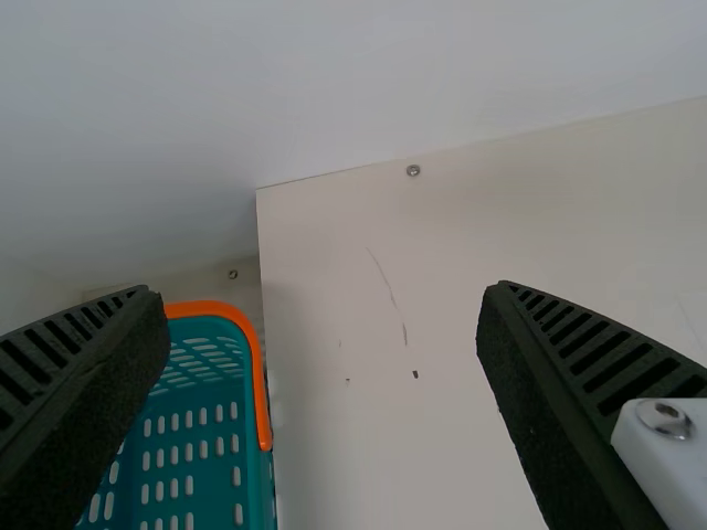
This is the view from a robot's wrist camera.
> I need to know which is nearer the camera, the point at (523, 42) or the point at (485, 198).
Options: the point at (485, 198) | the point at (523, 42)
the point at (523, 42)
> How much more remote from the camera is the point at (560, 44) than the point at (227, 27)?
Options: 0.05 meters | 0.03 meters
0.05 meters
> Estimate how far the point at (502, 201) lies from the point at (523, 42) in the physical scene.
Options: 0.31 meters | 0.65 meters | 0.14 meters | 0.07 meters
0.14 meters
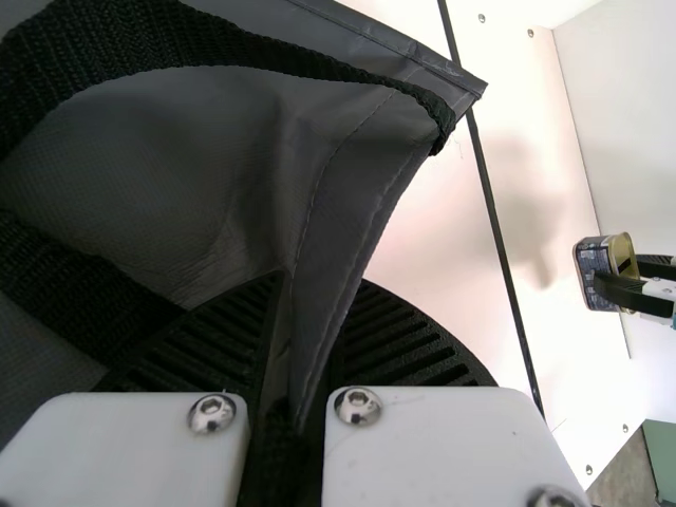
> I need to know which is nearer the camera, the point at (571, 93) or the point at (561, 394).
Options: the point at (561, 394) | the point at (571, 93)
the point at (561, 394)
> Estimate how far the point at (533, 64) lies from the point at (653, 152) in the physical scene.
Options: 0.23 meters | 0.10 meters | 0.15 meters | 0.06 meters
0.23 meters
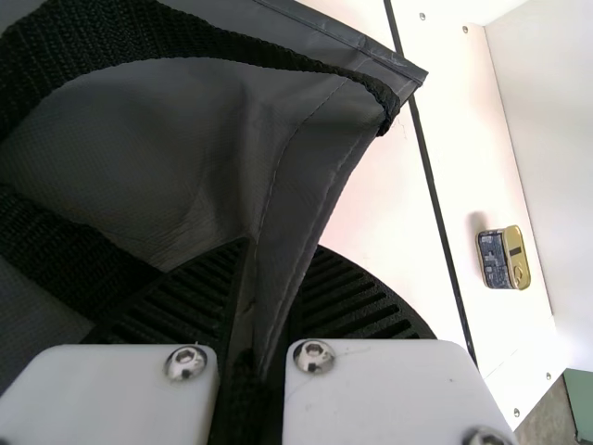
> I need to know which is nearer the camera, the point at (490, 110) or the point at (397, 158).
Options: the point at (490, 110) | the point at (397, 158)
the point at (397, 158)
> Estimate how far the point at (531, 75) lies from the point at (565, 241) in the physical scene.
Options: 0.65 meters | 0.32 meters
0.32 meters
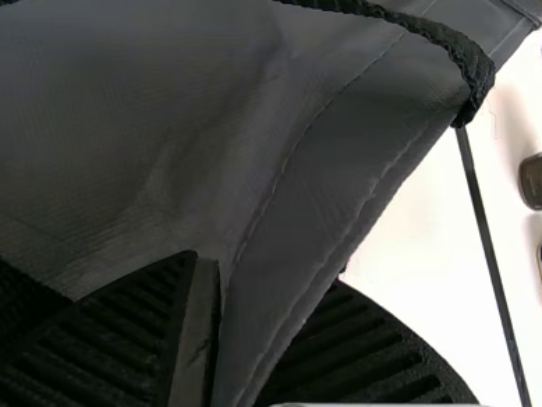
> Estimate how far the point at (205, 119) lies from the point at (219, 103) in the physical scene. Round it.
0.01 meters
